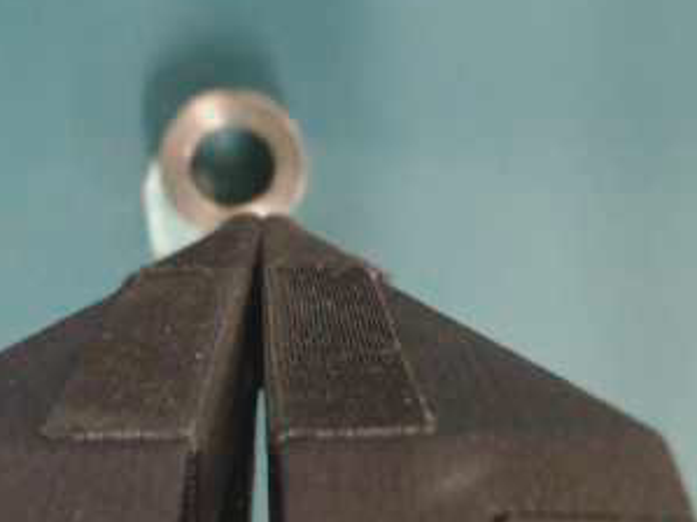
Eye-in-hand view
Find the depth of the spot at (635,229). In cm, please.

25.0 cm.

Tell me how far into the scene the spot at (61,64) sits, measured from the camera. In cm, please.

Close to 23.8 cm.

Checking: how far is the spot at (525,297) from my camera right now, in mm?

About 247 mm.

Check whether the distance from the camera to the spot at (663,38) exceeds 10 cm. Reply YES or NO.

YES

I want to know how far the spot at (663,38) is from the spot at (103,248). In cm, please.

That's roughly 9.8 cm.

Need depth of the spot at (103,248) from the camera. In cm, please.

Depth: 24.2 cm.

